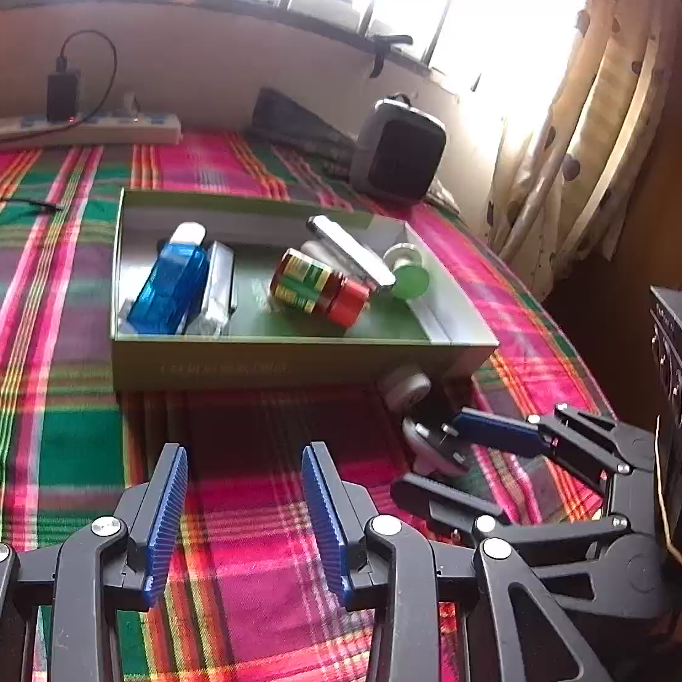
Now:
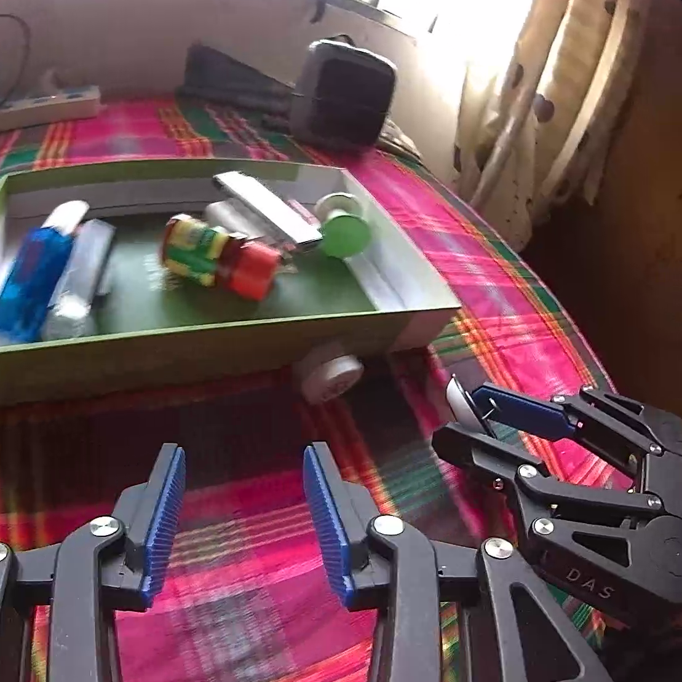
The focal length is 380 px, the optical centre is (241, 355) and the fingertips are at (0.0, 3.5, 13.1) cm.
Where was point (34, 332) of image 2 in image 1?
[180, 329]
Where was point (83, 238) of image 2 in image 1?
[217, 257]
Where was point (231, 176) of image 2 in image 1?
[321, 220]
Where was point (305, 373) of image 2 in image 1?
[389, 386]
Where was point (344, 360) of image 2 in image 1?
[420, 376]
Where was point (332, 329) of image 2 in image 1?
[402, 355]
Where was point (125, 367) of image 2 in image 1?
[250, 367]
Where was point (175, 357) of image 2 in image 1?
[289, 363]
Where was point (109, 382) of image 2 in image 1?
[235, 379]
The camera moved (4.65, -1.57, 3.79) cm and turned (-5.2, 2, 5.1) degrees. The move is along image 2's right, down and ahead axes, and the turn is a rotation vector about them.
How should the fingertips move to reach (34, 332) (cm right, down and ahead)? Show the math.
In image 1: (180, 329)
Lens distortion: too large to triangulate
Depth by eye ~ 14.2 cm
Right of the camera ~ -8.7 cm
Down from the camera ~ -1.0 cm
Offset = (right, down, depth) - fingertips = (-8.7, -1.0, 14.2) - (0.0, 3.5, 13.1) = (-8.7, -4.5, 1.1) cm
Between the fingers? no
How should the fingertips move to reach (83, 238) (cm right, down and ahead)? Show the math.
In image 1: (217, 257)
Lens distortion: too large to triangulate
Depth by eye ~ 16.4 cm
Right of the camera ~ -7.6 cm
Down from the camera ~ -5.6 cm
Offset = (right, down, depth) - fingertips = (-7.6, -5.6, 16.4) - (0.0, 3.5, 13.1) = (-7.6, -9.1, 3.3) cm
Between the fingers? no
